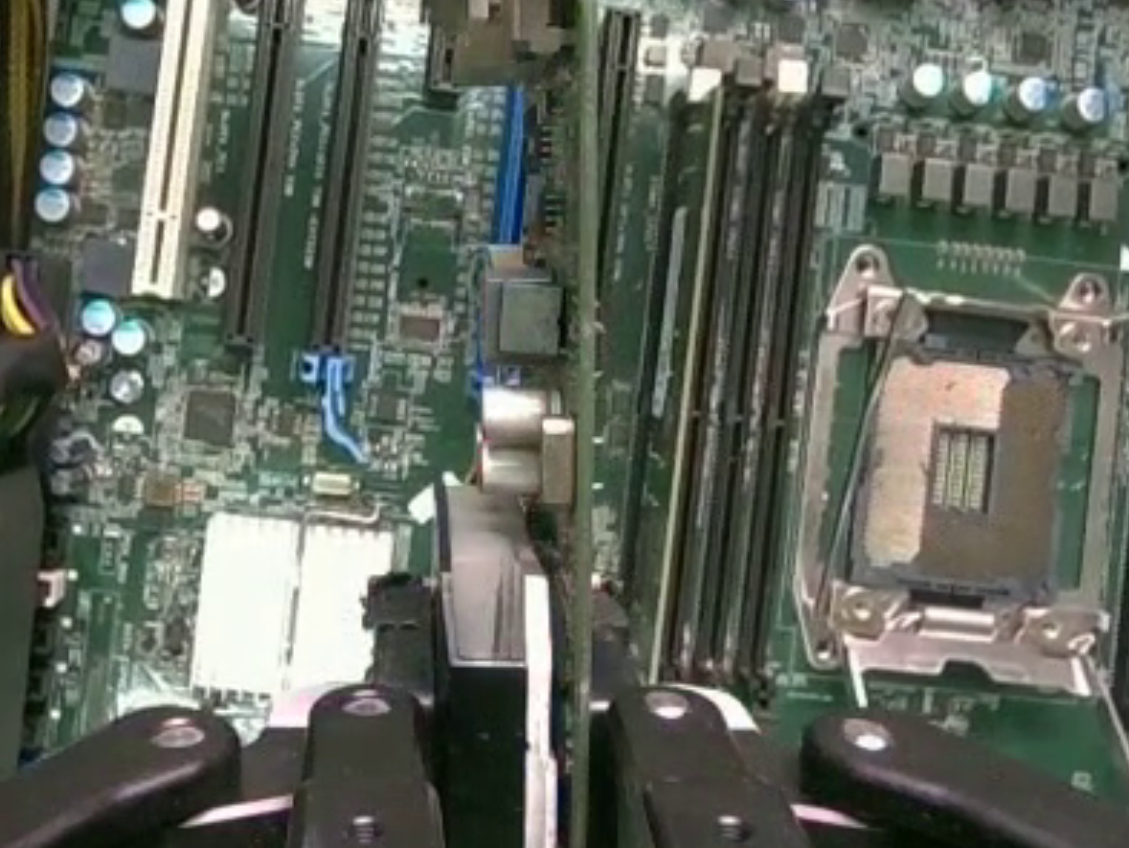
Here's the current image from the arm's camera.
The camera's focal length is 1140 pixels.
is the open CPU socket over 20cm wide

no

